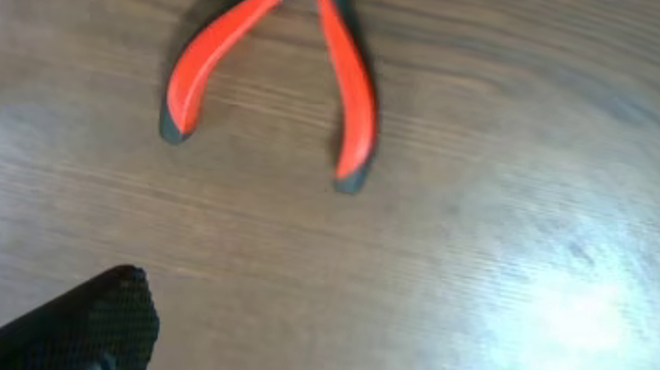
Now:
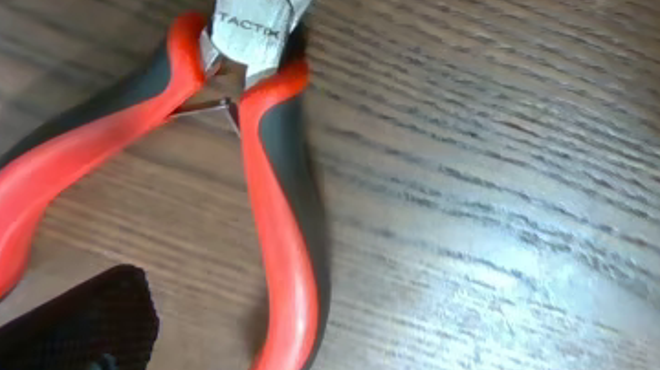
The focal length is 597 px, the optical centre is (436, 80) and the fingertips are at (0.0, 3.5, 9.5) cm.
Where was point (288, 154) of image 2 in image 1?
[344, 13]
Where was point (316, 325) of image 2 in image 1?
[374, 125]
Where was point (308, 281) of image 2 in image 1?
[367, 94]
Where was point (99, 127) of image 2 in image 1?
[236, 11]
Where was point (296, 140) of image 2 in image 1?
[347, 6]
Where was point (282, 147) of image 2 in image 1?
[340, 7]
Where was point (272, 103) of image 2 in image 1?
out of view
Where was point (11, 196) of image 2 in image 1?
[190, 65]
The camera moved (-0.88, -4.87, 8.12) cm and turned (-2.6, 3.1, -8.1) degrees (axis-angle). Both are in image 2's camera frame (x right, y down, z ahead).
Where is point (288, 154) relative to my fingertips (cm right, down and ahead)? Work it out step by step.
In image 1: (344, 13)
Lens distortion: small
With the camera's turn undone = (344, 13) rotated by (2.6, -3.1, 8.1) degrees = (323, -30)
Parallax in y = -30 - 154 = -184 px
Pixels from centre = -30 - 80 = -110 px
Depth = (focal length * move down - pixels from centre * move ahead) / parallax = (597 * (-4.87) - (-110) * 8.12) / (-184) = (-2907.39 - (-893.2)) / (-184) = -2014.19 / (-184) = 10.9 cm
Right of the camera = (x - centre x) * depth / focal length = (288 - 436) * 10.9 / 597 = -2.7 cm
Down from the camera = (y - centre y) * depth / focal length = (154 - 80) * 10.9 / 597 = 1.4 cm
From the fingertips = (right, down, depth) - fingertips = (-2.7, 1.4, 10.9) - (0.0, 3.5, 9.5) = (-2.7, -2.1, 1.4) cm
Would the fingertips close on that exact spot? no
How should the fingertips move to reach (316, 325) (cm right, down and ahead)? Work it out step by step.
In image 1: (374, 125)
Lens distortion: small
With the camera's turn undone = (374, 125) rotated by (2.6, -3.1, 8.1) degrees = (338, 87)
Parallax in y = 87 - 325 = -238 px
Pixels from centre = 87 - 80 = 7 px
Depth = (focal length * move down - pixels from centre * move ahead) / parallax = (597 * (-4.87) - 7 * 8.12) / (-238) = (-2907.39 - 56.84) / (-238) = -2964.23 / (-238) = 12.5 cm
Right of the camera = (x - centre x) * depth / focal length = (316 - 436) * 12.5 / 597 = -2.5 cm
Down from the camera = (y - centre y) * depth / focal length = (325 - 80) * 12.5 / 597 = 5.1 cm
From the fingertips = (right, down, depth) - fingertips = (-2.5, 5.1, 12.5) - (0.0, 3.5, 9.5) = (-2.5, 1.6, 3.0) cm
Would the fingertips close on that exact spot? no
